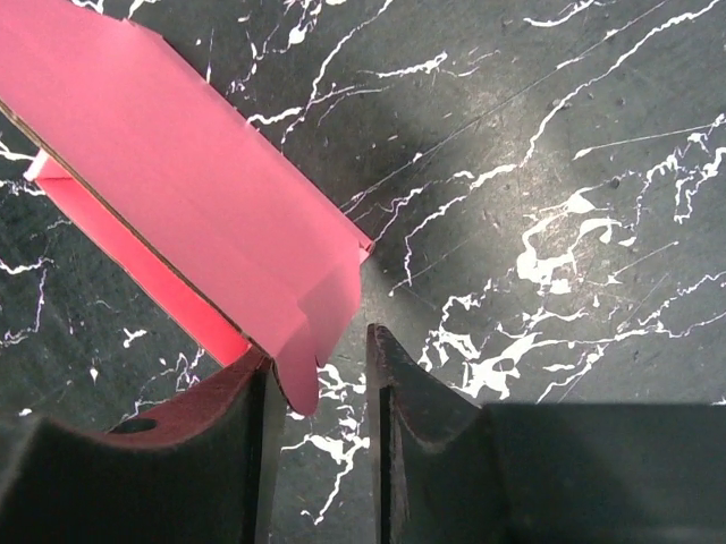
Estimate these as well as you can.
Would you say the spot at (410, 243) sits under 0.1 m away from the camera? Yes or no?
No
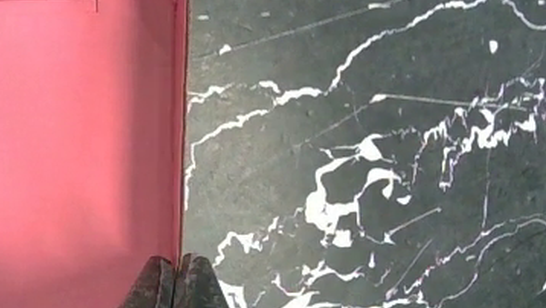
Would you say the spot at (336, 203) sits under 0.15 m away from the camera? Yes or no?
No
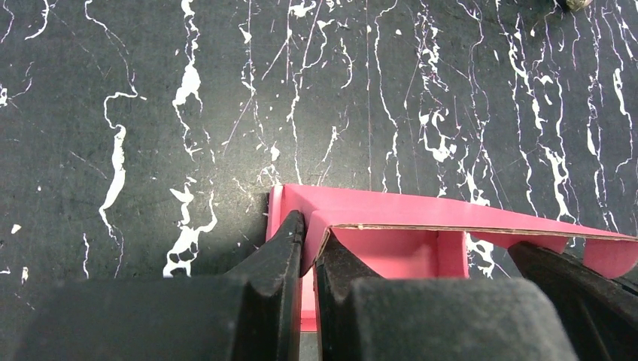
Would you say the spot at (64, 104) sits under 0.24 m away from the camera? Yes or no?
Yes
